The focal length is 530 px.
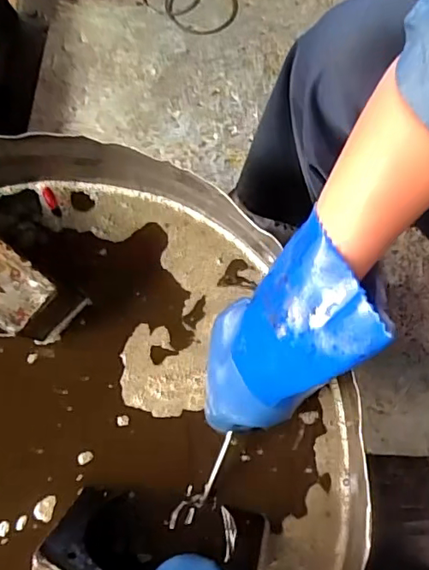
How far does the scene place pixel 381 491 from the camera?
0.729 metres

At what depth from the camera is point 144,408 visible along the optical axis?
20.18 inches

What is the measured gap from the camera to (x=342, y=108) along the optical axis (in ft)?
1.301

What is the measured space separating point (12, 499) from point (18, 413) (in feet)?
0.244

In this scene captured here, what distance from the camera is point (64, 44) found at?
1001 mm

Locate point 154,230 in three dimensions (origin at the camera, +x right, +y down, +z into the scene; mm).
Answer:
(-59, -59, 570)

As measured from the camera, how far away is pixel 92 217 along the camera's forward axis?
1.904ft

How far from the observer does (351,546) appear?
1.493 feet

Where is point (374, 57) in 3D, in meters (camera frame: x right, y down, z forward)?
(0.118, -0.166, 0.370)

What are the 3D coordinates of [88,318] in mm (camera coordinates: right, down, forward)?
(-121, 33, 548)

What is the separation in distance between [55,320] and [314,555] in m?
0.325

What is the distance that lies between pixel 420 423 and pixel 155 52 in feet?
2.617

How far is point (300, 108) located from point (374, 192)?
0.135 metres

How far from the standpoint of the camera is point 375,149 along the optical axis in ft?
1.073

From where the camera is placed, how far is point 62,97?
3.163 ft

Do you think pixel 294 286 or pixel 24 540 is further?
pixel 24 540

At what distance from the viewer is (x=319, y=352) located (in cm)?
33.1

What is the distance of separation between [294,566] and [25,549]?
229mm

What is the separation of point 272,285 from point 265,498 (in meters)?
0.221
